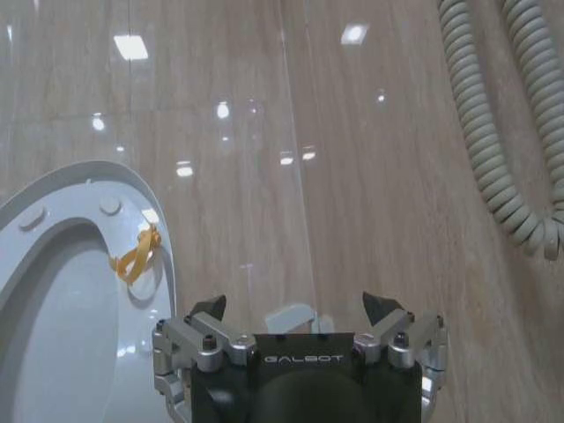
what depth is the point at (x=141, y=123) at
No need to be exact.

Somewhere near 82 cm.

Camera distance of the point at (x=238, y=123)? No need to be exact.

Maybe 85 cm.

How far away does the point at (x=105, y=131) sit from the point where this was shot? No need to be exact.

Depth: 80 cm.

